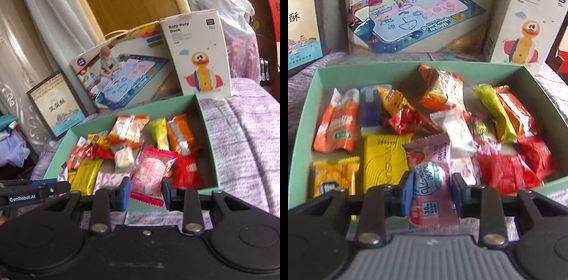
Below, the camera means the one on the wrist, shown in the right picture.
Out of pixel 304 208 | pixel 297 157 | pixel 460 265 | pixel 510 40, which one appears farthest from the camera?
pixel 510 40

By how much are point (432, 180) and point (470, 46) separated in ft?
1.388

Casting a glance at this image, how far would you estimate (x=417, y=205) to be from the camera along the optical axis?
137 millimetres

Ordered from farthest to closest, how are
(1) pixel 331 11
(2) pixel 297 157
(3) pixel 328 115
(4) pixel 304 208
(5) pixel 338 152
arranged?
(1) pixel 331 11 > (3) pixel 328 115 > (5) pixel 338 152 > (2) pixel 297 157 > (4) pixel 304 208

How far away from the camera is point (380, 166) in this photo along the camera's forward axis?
248 millimetres

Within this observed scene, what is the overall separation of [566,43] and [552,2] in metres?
0.569

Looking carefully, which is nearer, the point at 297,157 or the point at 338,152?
the point at 297,157

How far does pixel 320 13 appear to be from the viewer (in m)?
0.330

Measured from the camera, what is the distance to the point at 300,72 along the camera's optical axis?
1.100 feet

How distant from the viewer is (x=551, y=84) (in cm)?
46.6

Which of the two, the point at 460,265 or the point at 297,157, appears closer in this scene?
the point at 460,265

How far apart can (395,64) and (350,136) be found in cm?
13.5

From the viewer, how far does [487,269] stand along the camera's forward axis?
4.9 cm

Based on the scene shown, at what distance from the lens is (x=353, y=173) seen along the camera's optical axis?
9.37 inches

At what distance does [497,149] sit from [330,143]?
9.24 inches

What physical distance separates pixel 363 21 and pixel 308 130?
0.251 meters

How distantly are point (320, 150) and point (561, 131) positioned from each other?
363 millimetres

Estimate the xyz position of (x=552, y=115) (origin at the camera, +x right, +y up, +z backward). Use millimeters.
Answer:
(210, 38, -315)

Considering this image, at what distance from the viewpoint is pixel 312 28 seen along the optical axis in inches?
13.30

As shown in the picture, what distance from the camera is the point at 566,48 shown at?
74.4 centimetres

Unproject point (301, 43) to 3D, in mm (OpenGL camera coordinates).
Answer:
(-256, 189, -340)

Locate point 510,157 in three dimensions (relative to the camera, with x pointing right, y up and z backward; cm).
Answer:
(10.8, -2.4, -26.6)

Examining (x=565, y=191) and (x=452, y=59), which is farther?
(x=452, y=59)
